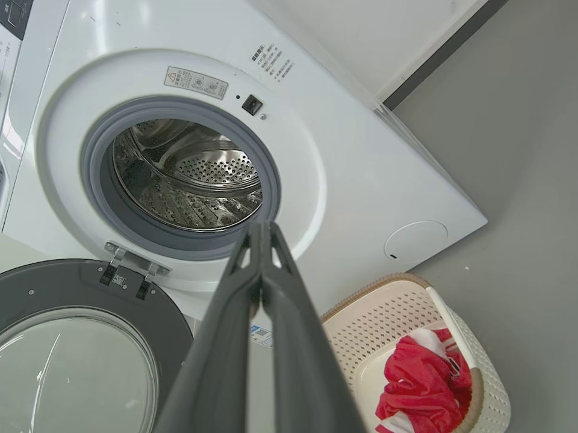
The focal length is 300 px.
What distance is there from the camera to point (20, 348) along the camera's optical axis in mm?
412

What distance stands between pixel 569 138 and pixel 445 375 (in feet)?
1.535

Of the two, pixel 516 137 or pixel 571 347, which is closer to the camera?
pixel 571 347

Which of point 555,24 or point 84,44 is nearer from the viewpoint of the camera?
point 84,44

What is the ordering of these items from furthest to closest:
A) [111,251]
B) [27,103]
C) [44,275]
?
1. [111,251]
2. [44,275]
3. [27,103]

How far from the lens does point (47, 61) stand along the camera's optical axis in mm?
344

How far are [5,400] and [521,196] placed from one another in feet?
3.007

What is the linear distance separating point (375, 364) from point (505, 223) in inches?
14.21

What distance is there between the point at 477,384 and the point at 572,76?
0.624m

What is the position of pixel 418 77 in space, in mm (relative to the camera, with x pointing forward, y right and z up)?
(949, 394, 430)

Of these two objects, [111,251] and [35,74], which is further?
[111,251]

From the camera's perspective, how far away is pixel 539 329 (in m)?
0.458

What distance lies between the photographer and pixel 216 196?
92.3 centimetres

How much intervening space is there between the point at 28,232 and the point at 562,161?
982 mm

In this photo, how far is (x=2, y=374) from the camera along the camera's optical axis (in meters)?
0.390

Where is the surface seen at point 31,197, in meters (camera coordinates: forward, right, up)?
(0.468, -0.452, 0.033)

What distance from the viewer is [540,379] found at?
0.427m

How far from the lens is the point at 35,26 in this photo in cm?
31.9

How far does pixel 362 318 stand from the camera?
58.0 cm

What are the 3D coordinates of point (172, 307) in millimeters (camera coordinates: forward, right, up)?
(598, -244, -190)

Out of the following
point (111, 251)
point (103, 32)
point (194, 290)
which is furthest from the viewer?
point (194, 290)

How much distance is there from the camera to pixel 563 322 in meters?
0.441

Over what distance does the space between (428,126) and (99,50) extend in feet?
2.632
